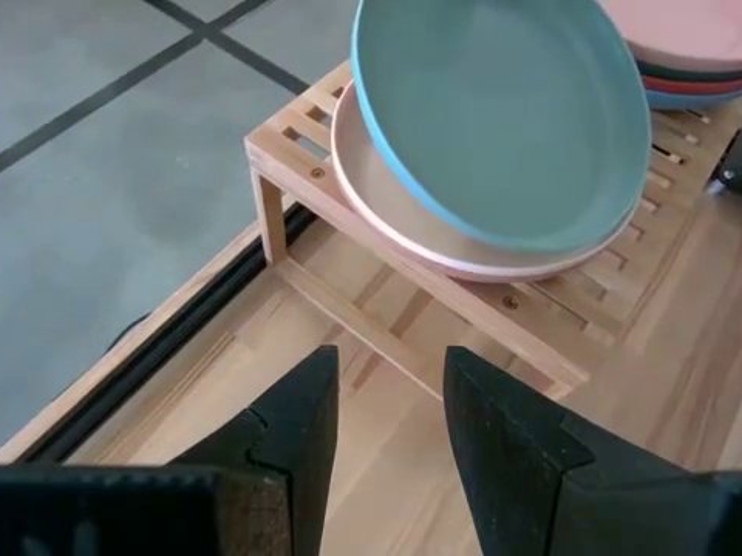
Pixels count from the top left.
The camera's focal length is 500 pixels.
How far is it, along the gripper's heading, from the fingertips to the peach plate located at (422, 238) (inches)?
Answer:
6.2 in or so.
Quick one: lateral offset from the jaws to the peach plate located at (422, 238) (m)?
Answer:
0.026 m to the right to line up with the peach plate located at (422, 238).
